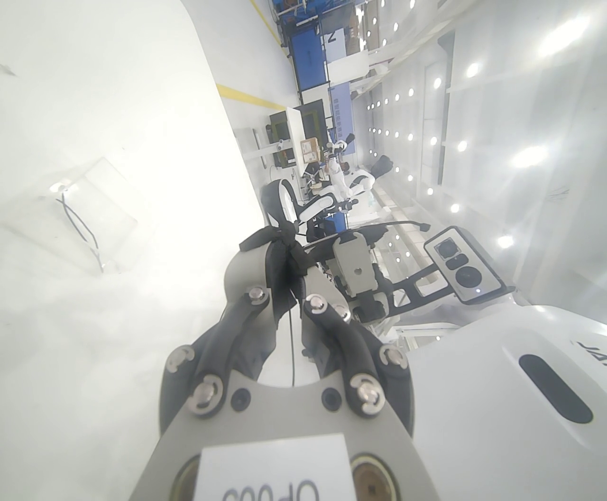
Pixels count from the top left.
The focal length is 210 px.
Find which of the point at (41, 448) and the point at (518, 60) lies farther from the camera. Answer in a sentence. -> That's the point at (518, 60).
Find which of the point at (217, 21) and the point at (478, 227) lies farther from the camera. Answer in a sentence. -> That's the point at (478, 227).
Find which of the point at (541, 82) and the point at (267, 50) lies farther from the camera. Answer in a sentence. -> That's the point at (267, 50).
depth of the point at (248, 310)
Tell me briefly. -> About 0.09 metres.
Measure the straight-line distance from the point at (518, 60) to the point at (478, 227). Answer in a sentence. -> My estimate is 2.60 metres.
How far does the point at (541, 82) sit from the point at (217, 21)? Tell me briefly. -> About 4.25 metres apart.
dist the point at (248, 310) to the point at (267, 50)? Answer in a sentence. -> It's about 5.33 metres.
